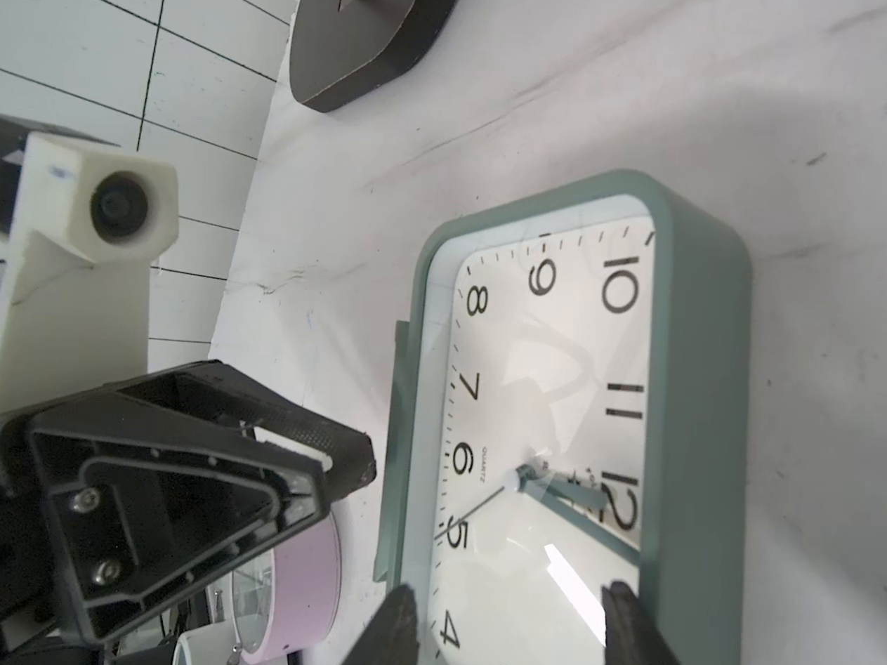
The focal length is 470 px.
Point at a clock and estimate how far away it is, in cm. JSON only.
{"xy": [562, 479], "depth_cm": 12.3}
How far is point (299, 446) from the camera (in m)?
0.16
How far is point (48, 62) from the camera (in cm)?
40.7
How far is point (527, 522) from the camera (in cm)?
13.0
